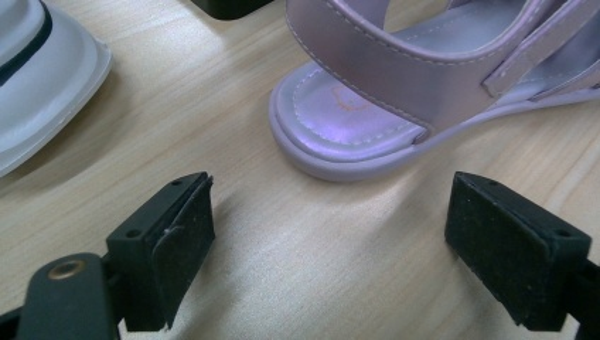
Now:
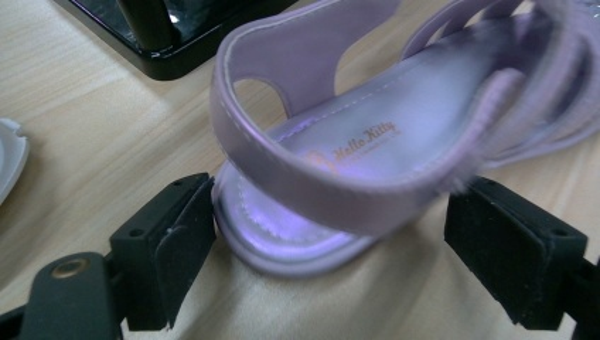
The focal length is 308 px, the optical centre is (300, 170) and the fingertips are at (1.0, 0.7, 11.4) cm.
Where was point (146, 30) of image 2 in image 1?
out of view
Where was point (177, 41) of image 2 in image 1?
out of view
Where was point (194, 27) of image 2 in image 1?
out of view
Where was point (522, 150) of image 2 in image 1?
[562, 90]
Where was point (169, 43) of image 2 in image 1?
out of view
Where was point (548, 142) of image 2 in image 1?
[586, 88]
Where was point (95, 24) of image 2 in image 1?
out of view
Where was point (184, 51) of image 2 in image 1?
out of view
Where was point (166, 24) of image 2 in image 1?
out of view
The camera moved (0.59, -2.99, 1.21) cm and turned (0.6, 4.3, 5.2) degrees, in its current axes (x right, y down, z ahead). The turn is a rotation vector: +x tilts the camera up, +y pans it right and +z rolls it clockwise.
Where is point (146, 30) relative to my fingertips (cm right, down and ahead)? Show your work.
Match in image 1: out of view, so can't triangulate
Estimated depth ≈ 12.7 cm
Right of the camera = (x - centre x) × depth / focal length = (146 - 300) × 12.7 / 308 = -6.3 cm
Down from the camera = (y - centre y) × depth / focal length = (30 - 170) × 12.7 / 308 = -5.8 cm
From the fingertips = (right, down, depth) - fingertips = (-6.3, -5.8, 12.7) - (1.0, 0.7, 11.4) = (-7.3, -6.5, 1.3) cm
Would closing now pinch that exact spot? no
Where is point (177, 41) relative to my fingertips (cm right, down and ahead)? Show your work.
Match in image 1: out of view, so can't triangulate
Estimated depth ≈ 13.8 cm
Right of the camera = (x - centre x) × depth / focal length = (177 - 300) × 13.8 / 308 = -5.5 cm
Down from the camera = (y - centre y) × depth / focal length = (41 - 170) × 13.8 / 308 = -5.8 cm
From the fingertips = (right, down, depth) - fingertips = (-5.5, -5.8, 13.8) - (1.0, 0.7, 11.4) = (-6.5, -6.5, 2.4) cm
Would closing now pinch that exact spot? no
